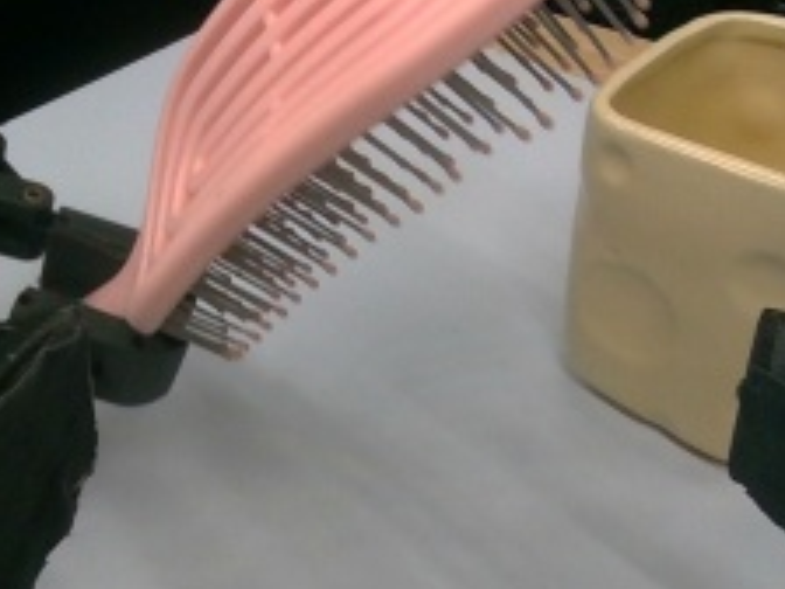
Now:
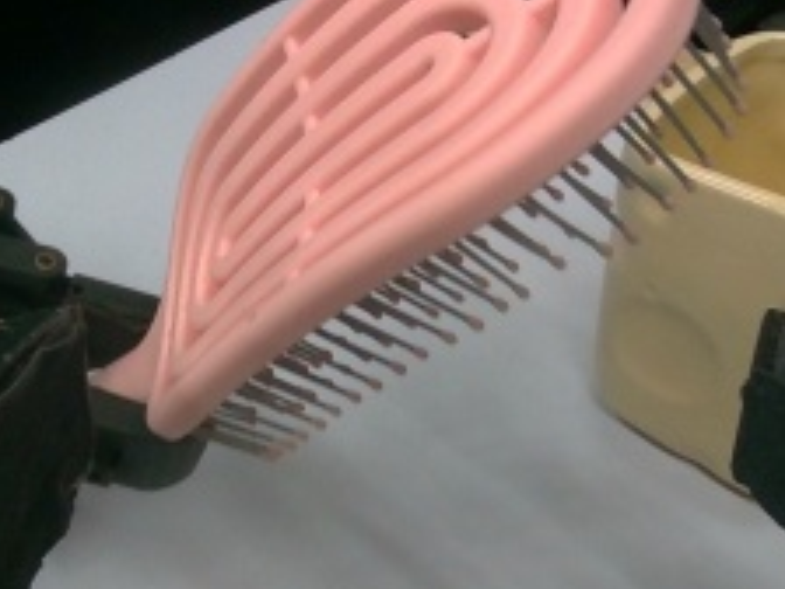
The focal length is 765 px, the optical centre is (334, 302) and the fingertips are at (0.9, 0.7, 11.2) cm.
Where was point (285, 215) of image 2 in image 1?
[252, 125]
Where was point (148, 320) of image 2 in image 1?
[129, 248]
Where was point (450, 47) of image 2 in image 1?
out of view
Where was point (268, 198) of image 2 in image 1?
[238, 116]
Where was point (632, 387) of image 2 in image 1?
[597, 350]
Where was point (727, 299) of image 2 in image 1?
[684, 261]
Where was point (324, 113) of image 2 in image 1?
[287, 39]
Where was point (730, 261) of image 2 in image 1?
[685, 219]
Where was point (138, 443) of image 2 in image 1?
[119, 356]
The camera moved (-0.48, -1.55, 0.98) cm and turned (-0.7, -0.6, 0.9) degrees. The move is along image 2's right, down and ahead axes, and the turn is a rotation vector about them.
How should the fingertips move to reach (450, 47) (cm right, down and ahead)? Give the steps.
Match in image 1: out of view, so can't triangulate
Estimated depth ≈ 10.6 cm
Right of the camera = (x - centre x) * depth / focal length = (450 - 334) * 10.6 / 765 = 1.6 cm
Down from the camera = (y - centre y) * depth / focal length = (47 - 302) * 10.6 / 765 = -3.5 cm
From the fingertips = (right, down, depth) - fingertips = (1.6, -3.5, 10.6) - (0.9, 0.7, 11.2) = (0.7, -4.2, -0.6) cm
Between the fingers? no
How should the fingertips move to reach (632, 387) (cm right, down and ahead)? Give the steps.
Match in image 1: (597, 350)
Lens distortion: small
With the camera's turn undone = (597, 350) rotated by (0.7, 0.6, -0.9) degrees = (606, 337)
Disparity in y = 337 - 387 = -50 px
Pixels from centre = 337 - 302 = 35 px
Depth = (focal length * move down - pixels from centre * move ahead) / disparity = (765 * (-1.55) - 35 * 0.98) / (-50) = (-1185.75 - 34.3) / (-50) = -1220.05 / (-50) = 24.4 cm
Right of the camera = (x - centre x) * depth / focal length = (632 - 334) * 24.4 / 765 = 9.5 cm
Down from the camera = (y - centre y) * depth / focal length = (387 - 302) * 24.4 / 765 = 2.7 cm
From the fingertips = (right, down, depth) - fingertips = (9.5, 2.7, 24.4) - (0.9, 0.7, 11.2) = (8.6, 2.0, 13.2) cm
Between the fingers? no
